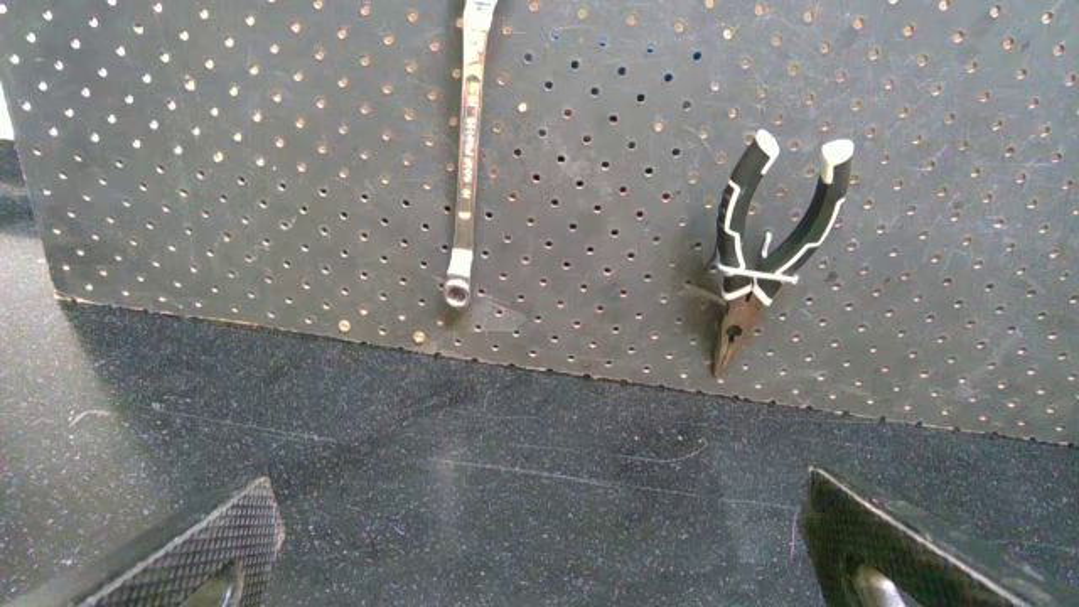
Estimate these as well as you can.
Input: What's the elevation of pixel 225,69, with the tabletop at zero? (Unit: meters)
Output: approximately 0.166 meters
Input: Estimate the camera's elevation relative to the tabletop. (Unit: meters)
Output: approximately 0.230 meters
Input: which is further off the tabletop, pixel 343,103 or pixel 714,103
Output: pixel 714,103
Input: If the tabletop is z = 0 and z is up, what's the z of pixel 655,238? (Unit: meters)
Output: approximately 0.103 meters
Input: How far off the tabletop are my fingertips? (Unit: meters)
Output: approximately 0.150 meters
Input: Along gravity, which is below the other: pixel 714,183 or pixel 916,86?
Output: pixel 714,183
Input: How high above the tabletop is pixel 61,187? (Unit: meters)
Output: approximately 0.082 meters
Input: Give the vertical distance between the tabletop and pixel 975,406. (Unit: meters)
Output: approximately 0.020 meters
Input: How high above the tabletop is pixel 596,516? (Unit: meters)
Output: approximately 0.000 meters
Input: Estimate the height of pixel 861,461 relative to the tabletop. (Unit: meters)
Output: approximately 0.000 meters
